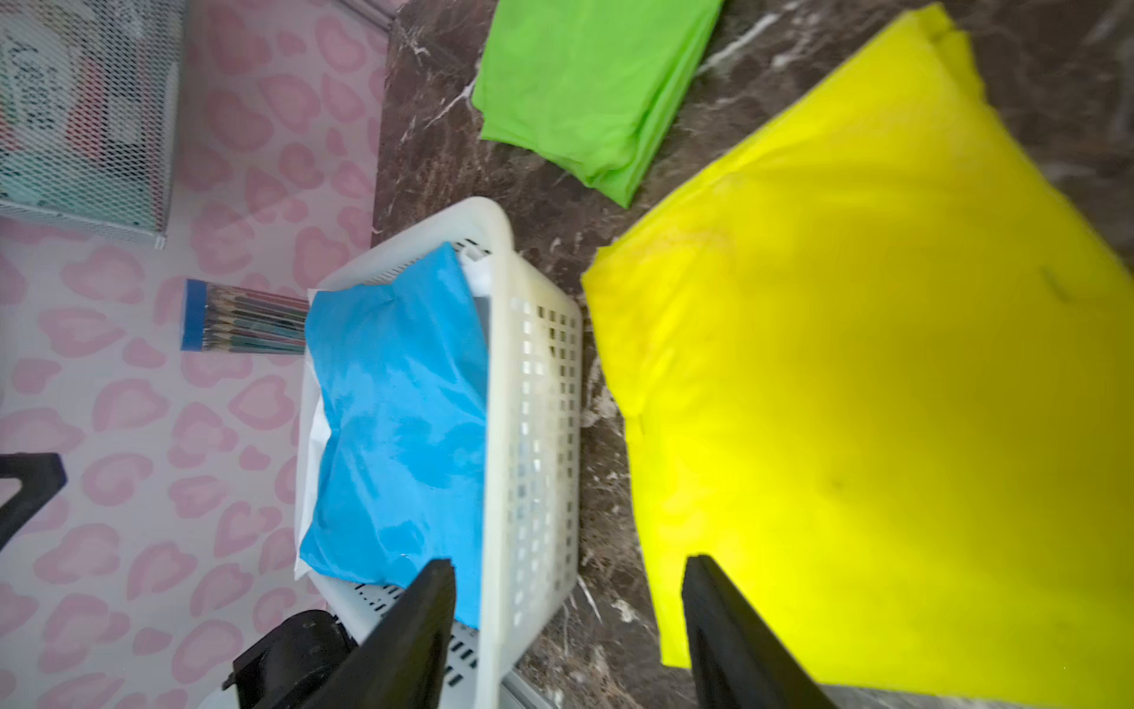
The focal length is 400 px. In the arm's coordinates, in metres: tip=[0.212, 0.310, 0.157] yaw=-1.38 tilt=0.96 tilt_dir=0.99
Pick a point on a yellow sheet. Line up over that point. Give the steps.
Yellow sheet: at (864, 311)
Going straight down, the gripper lands at: (751, 509)
Offset right in the picture: about 0.046 m
Offset up in the picture: about 0.075 m
Picture right, in the arm's axes = (cos(yaw), sin(yaw)) = (cos(-1.38), sin(-1.38)) = (0.190, -0.982)
Picture up, in the arm's axes = (-sin(yaw), cos(yaw)) = (0.982, 0.190)
Move = offset right * picture right + offset up * picture up = 0.046 * (0.190, -0.982) + 0.075 * (0.982, 0.190) = (0.082, -0.031) m
New position = tip + move = (0.212, 0.310) + (0.082, -0.031) = (0.294, 0.279) m
Length of the move = sqrt(0.082^2 + (-0.031)^2) = 0.088 m
Lined up before moving (within 0.02 m)? 0.088 >= 0.02, so no
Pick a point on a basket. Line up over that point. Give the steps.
Basket: at (537, 321)
Going straight down, the gripper lands at: (751, 509)
Offset right in the picture: about -0.101 m
Offset up in the picture: about 0.088 m
Picture right, in the arm's axes = (cos(yaw), sin(yaw)) = (cos(-1.38), sin(-1.38)) = (0.190, -0.982)
Picture up, in the arm's axes = (-sin(yaw), cos(yaw)) = (0.982, 0.190)
Move = offset right * picture right + offset up * picture up = -0.101 * (0.190, -0.982) + 0.088 * (0.982, 0.190) = (0.067, 0.116) m
New position = tip + move = (0.212, 0.310) + (0.067, 0.116) = (0.279, 0.426) m
Length of the move = sqrt(0.067^2 + 0.116^2) = 0.134 m
Lined up before moving (within 0.02 m)? 0.134 >= 0.02, so no
